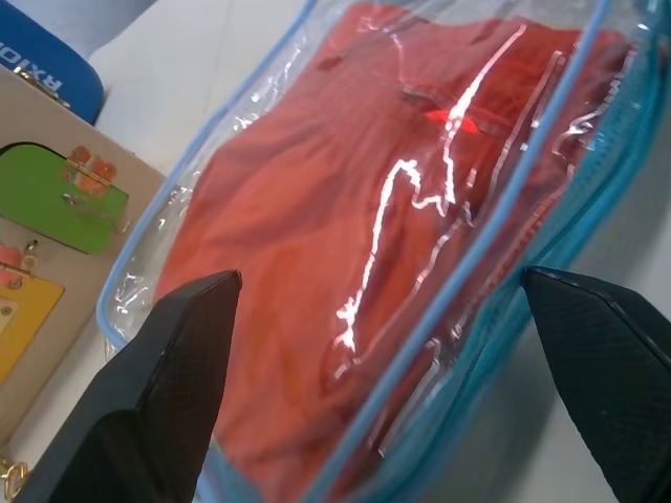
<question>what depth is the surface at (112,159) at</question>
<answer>10.3 in</answer>
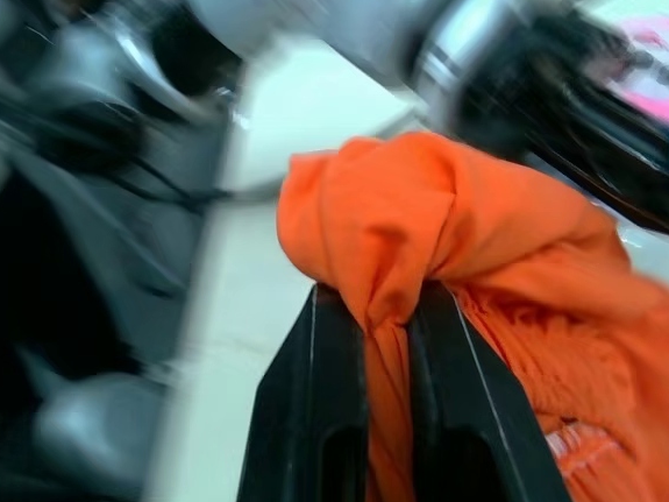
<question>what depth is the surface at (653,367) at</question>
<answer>4.0 in</answer>
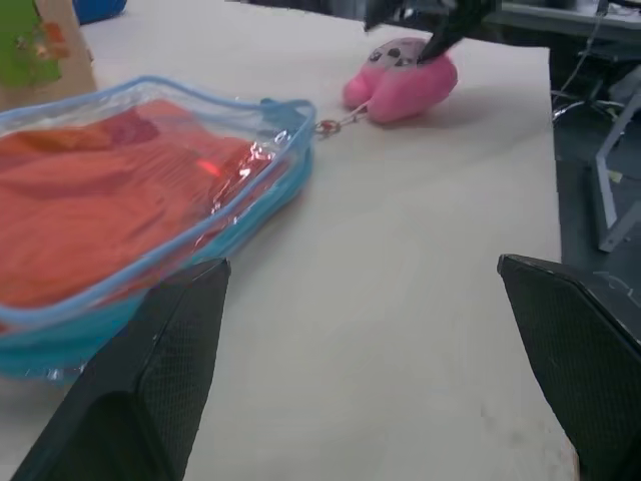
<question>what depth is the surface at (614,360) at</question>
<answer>2.5 in</answer>
